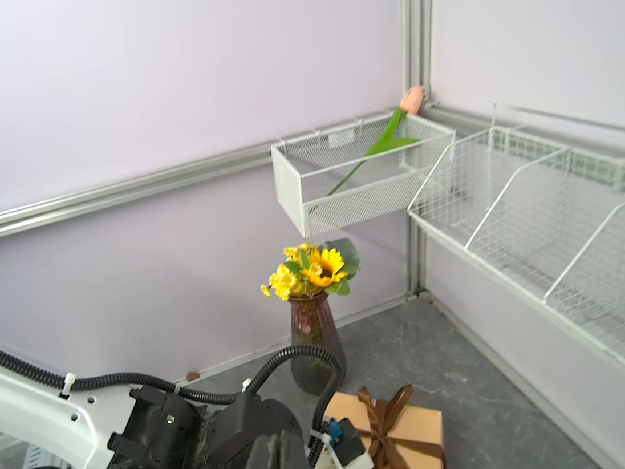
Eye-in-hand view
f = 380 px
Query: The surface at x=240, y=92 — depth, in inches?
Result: 25.0 in.
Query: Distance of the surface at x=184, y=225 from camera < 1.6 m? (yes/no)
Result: Yes.
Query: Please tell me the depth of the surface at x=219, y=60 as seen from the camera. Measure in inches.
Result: 23.8 in.
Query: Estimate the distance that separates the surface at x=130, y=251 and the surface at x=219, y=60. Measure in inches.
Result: 13.4 in.
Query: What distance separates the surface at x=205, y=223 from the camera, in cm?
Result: 68.7 cm.
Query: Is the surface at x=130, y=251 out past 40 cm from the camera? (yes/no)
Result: Yes.
